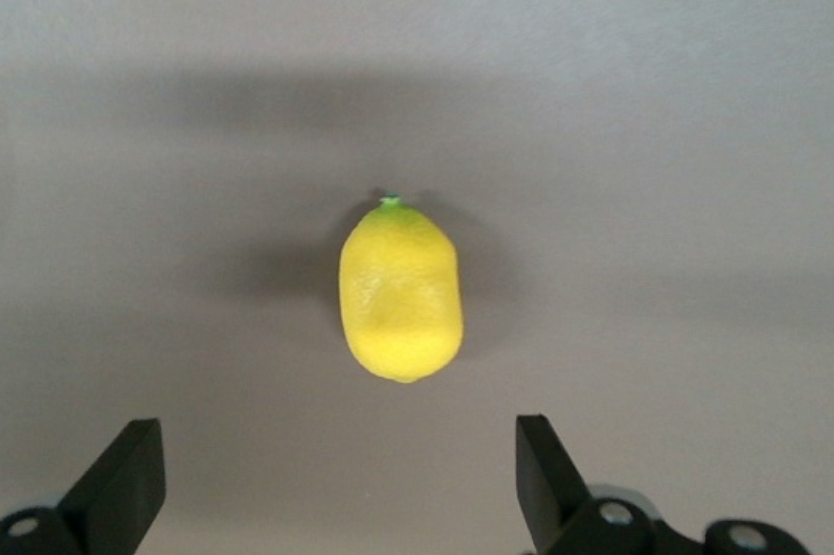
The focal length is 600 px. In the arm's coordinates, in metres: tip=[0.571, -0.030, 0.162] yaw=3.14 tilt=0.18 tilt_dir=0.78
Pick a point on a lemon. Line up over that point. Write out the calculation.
Lemon: pixel (399, 276)
Going straight down, the gripper lands at: (385, 280)
Offset right in the image ≈ 0.006 m
Offset up in the image ≈ 0.002 m
Image right, in the arm's axes = (cos(yaw), sin(yaw)) = (cos(3.14), sin(3.14)) = (-1.000, 0.002)
Image up, in the arm's axes = (-sin(yaw), cos(yaw)) = (-0.002, -1.000)
Move = offset right · image right + offset up · image up = 0.006 · (-1.000, 0.002) + 0.002 · (-0.002, -1.000) = (-0.006, -0.002) m
Target = tip + move = (0.571, -0.030) + (-0.006, -0.002) = (0.565, -0.032) m
Distance to move = √((-0.006)² + (-0.002)²) = 0.006 m
Lined up before the move (within 0.02 m)? 0.006 < 0.02, so yes
